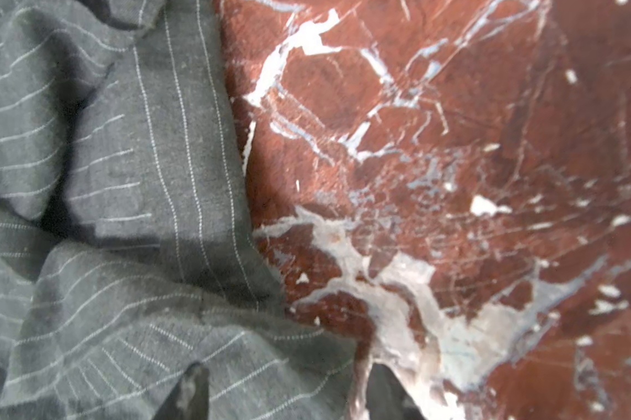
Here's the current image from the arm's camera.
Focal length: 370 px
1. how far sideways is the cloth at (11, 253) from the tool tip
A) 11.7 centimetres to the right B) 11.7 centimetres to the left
B
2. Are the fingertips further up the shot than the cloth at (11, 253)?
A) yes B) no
B
